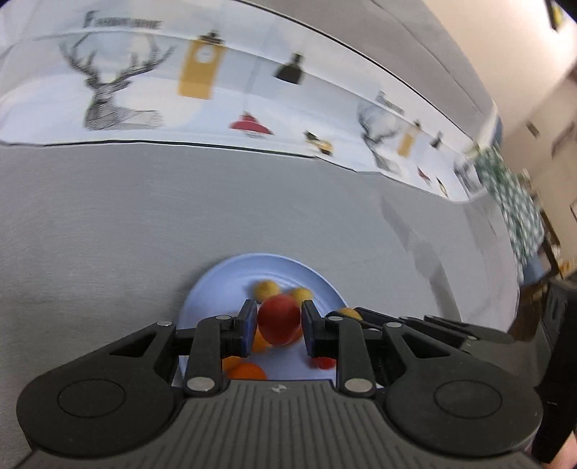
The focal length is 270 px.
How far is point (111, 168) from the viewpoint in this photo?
26.4 centimetres

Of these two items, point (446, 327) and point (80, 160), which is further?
point (80, 160)

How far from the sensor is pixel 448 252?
23.37 inches

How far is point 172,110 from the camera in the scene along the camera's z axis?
35.8 cm

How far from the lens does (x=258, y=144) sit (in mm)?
413

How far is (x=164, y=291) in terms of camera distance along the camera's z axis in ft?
0.780

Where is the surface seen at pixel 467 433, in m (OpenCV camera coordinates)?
(0.040, 0.041, 0.035)

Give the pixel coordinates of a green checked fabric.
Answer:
(519, 201)

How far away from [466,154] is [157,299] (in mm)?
1205

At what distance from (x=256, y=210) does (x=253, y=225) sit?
0.96 inches

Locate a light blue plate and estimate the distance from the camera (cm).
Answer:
[216,288], 24.9 cm

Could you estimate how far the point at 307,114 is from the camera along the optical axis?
52.1 cm

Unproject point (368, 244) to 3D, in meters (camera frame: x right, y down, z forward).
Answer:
(0.143, 0.003, 0.428)

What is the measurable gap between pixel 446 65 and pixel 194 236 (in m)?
0.796

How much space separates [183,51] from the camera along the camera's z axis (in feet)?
1.093

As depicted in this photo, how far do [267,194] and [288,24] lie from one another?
318mm

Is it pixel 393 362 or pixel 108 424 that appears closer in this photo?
pixel 108 424

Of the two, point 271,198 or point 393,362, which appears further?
point 271,198

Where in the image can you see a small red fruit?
[278,319]

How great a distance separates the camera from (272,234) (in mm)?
337
